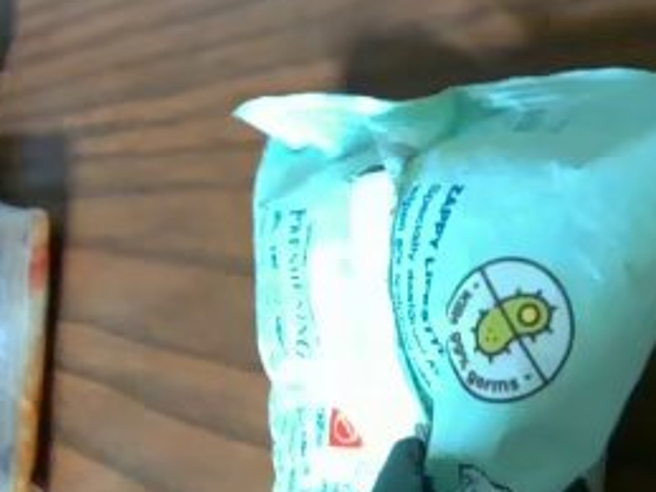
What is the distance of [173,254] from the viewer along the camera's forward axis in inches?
6.94

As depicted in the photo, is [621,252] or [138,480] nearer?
[621,252]

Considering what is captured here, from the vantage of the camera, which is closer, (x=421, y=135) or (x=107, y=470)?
(x=421, y=135)

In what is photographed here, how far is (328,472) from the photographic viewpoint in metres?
0.114

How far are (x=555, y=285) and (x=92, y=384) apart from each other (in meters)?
0.144

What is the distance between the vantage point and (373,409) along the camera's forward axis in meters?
0.106

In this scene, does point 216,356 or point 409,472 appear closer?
point 409,472

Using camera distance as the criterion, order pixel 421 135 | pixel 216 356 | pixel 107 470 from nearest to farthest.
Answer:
pixel 421 135 → pixel 216 356 → pixel 107 470

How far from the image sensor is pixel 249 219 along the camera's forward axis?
160 mm

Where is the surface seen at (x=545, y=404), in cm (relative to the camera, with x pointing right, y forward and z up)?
(2.1, 7.8, -1.5)

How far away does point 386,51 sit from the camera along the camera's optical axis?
13.6 centimetres

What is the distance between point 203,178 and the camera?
0.169 meters

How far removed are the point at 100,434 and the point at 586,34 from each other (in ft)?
0.465

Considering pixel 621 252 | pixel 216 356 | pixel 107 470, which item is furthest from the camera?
pixel 107 470

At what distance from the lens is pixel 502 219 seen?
0.261ft

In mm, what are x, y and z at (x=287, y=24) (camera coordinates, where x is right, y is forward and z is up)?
(-7, 152, 41)

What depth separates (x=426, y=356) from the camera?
83mm

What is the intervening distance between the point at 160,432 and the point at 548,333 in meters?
0.121

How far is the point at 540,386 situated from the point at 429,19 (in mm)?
71

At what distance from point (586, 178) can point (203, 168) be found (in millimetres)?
104

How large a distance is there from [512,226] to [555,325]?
10 millimetres

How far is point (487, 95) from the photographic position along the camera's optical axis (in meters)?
0.101

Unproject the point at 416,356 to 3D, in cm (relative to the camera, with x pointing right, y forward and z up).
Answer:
(0.9, 8.4, -1.1)
